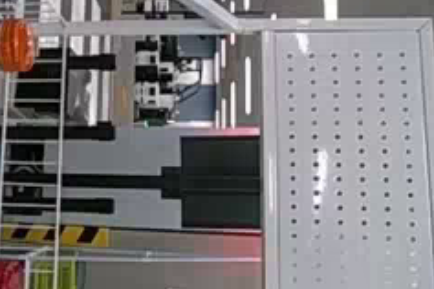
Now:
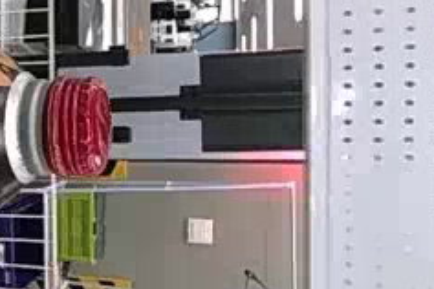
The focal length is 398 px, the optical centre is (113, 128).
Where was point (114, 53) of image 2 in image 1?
[101, 128]
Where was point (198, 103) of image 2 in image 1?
[178, 183]
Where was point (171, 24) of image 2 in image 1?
[154, 86]
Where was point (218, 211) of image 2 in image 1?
[195, 283]
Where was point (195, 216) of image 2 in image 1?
[173, 287]
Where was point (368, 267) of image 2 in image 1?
out of view
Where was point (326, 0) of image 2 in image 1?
[275, 154]
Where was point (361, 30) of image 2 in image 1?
[301, 179]
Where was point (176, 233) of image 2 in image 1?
out of view
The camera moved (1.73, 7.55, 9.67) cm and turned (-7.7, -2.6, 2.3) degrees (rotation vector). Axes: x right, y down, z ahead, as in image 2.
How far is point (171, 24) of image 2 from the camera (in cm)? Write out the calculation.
Match in image 1: (154, 86)
Lens distortion: small
With the camera's turn undone = (154, 86) rotated by (7.7, 2.6, -2.3) degrees = (171, 28)
Shift in y = 28 - 24 = 4 px, too small to triangulate
Depth by eye ~ 808.5 cm
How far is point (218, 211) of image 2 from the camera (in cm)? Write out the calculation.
Match in image 1: (195, 283)
Lens distortion: small
With the camera's turn undone = (195, 283) rotated by (7.7, 2.6, -2.3) degrees = (215, 222)
Shift in y = 222 - 211 = 11 px
Pixels from centre = 222 - 128 = 94 px
Depth = (focal length * move down - pixels from centre * move ahead) / shift = (398 * 7.55 - 94 * 9.67) / 11 = (3004.9 - 908.98) / 11 = 2095.92 / 11 = 190.5 cm
